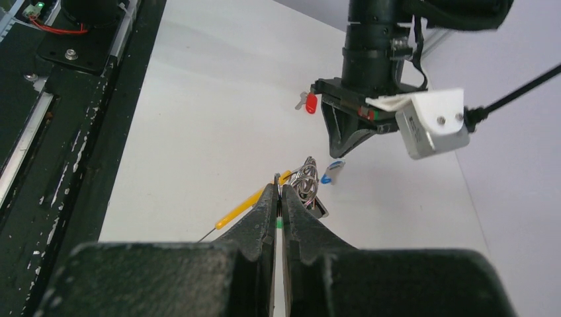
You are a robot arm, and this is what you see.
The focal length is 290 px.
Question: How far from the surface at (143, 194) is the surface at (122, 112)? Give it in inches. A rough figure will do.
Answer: Estimated: 5 in.

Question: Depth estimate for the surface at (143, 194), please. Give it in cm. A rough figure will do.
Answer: 34 cm.

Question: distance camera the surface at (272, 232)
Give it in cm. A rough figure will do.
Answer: Roughly 9 cm from the viewpoint.

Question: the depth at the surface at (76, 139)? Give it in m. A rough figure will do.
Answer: It's about 0.33 m away.

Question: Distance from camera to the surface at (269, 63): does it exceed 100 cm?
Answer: No

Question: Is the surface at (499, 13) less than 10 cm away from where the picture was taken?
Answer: No

